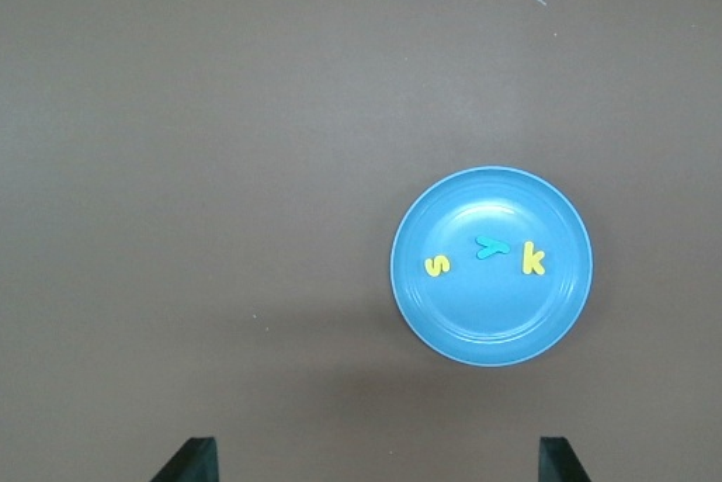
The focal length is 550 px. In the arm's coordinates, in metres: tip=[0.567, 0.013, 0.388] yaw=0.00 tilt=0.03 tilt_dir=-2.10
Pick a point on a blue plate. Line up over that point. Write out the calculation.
Blue plate: pixel (492, 266)
Going straight down, the gripper lands at: (410, 263)
Gap right in the picture ≈ 0.082 m
Gap up in the picture ≈ -0.007 m
Picture right, in the arm's axes = (cos(yaw), sin(yaw)) = (cos(0.00), sin(0.00)) = (1.000, 0.000)
Picture up, in the arm's axes = (-sin(yaw), cos(yaw)) = (0.000, 1.000)
Move = gap right × picture right + gap up × picture up = 0.082 × (1.000, 0.000) + (-0.007) × (0.000, 1.000) = (0.082, -0.007) m
New position = tip + move = (0.567, 0.013) + (0.082, -0.007) = (0.649, 0.006) m
Length of the move = √(0.082² + (-0.007)²) = 0.082 m
Lined up before moving (within 0.02 m)? 0.082 ≥ 0.02, so no
